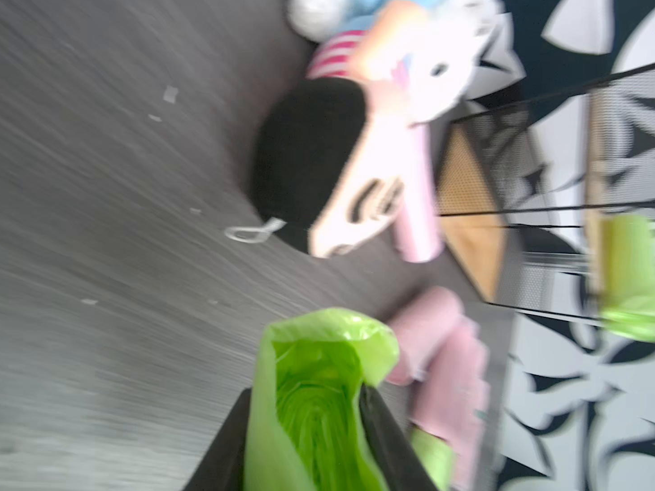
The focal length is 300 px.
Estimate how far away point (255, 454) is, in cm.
6.3
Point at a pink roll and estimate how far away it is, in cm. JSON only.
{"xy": [422, 323], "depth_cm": 32.6}
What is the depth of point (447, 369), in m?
0.383
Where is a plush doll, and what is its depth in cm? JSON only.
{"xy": [342, 165], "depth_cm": 14.1}
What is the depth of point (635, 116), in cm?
47.9
